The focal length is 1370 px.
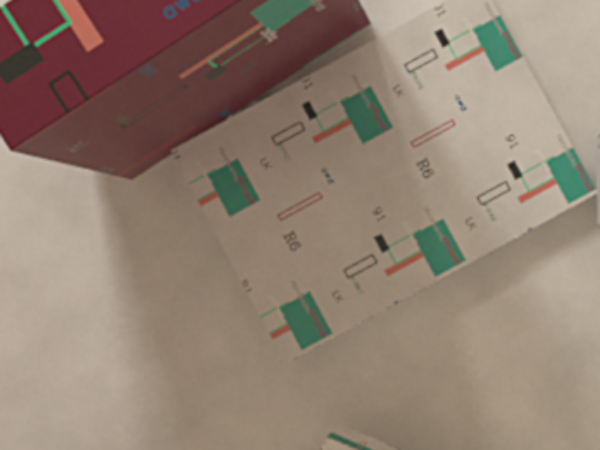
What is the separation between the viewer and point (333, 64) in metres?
0.849

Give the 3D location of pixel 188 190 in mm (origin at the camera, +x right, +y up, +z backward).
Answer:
(-68, 21, -873)

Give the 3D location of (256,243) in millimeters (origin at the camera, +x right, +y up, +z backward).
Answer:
(-26, -12, -852)

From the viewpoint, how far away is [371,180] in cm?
84.3

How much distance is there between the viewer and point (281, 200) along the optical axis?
0.851m

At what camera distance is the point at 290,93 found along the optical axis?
0.852 m

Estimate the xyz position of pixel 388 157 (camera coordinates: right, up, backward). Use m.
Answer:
(0.054, 0.041, -0.842)

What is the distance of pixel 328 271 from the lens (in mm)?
845

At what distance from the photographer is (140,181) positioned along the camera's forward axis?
87.7cm

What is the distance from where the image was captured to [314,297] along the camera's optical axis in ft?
2.776

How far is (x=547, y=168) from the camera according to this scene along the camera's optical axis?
0.828 meters

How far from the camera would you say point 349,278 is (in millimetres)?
843
